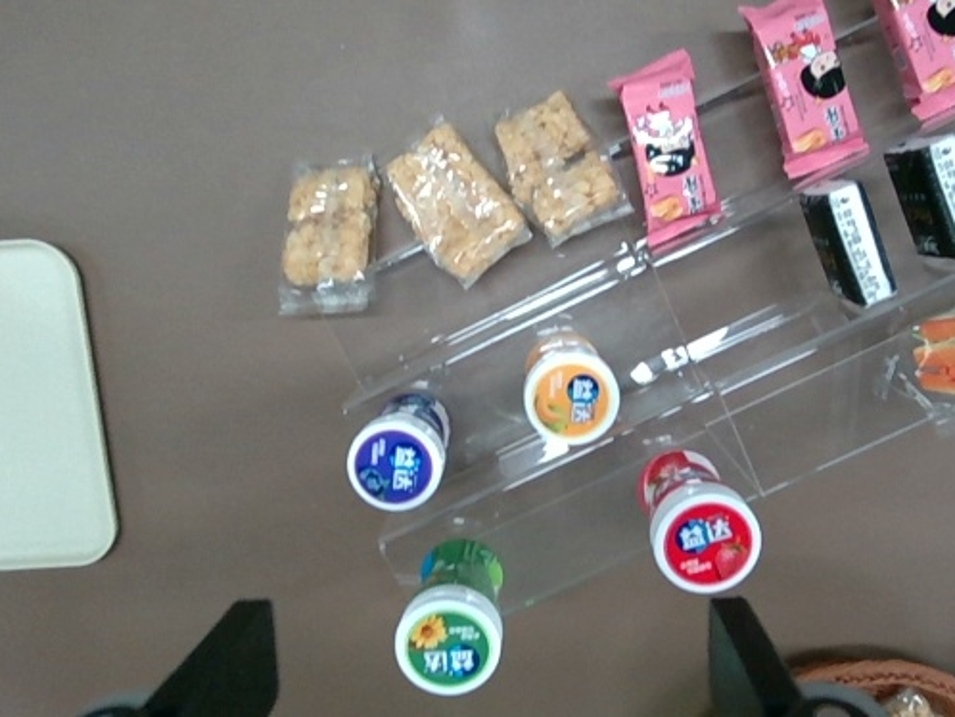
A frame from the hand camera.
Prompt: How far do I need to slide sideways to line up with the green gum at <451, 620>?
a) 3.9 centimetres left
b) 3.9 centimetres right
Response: a

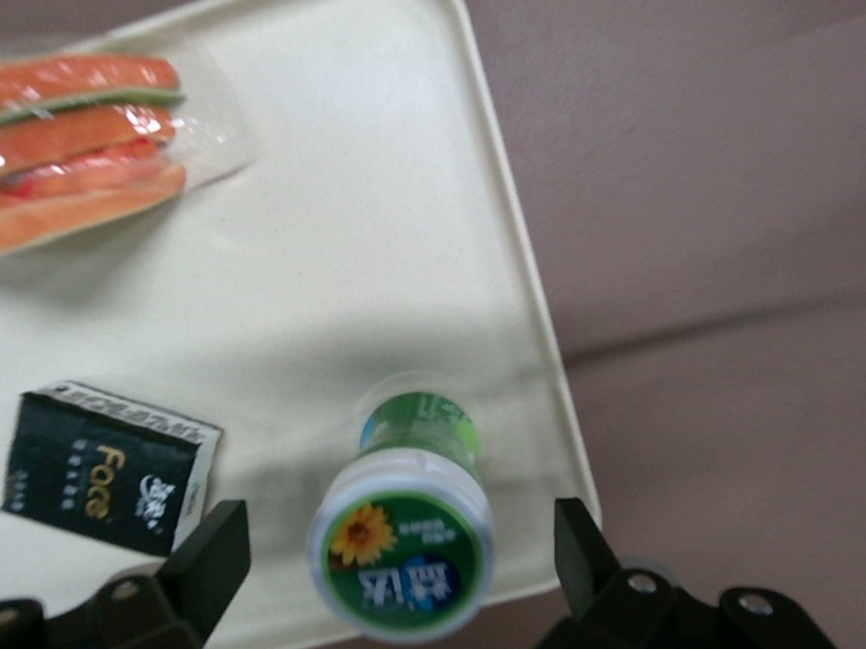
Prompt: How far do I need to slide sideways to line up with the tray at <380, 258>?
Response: 1.5 centimetres left

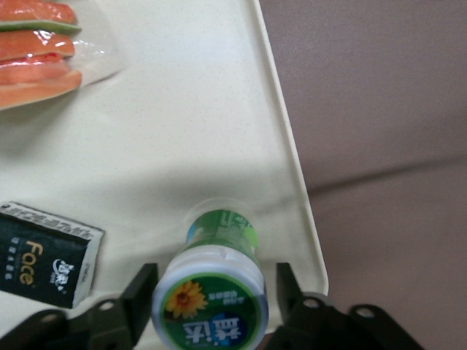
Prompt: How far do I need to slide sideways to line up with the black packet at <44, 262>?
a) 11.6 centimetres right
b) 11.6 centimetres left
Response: b

